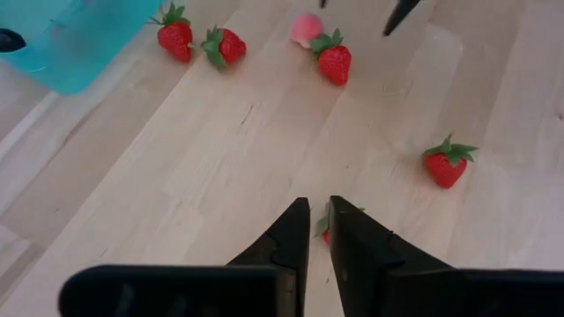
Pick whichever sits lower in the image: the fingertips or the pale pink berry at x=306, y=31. The fingertips.
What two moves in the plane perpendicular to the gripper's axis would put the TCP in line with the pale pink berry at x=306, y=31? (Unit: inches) 0.4 in to the right, 3.2 in up.
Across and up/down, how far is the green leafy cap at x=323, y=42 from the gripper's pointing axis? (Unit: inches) 1.1 in to the right, 2.7 in up.
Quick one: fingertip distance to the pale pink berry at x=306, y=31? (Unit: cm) 22.4 cm.
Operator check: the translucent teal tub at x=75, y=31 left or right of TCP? Left.
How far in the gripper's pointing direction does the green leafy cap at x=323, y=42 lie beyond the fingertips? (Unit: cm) 20.0 cm.
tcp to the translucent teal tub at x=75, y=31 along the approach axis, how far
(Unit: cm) 15.0 cm.
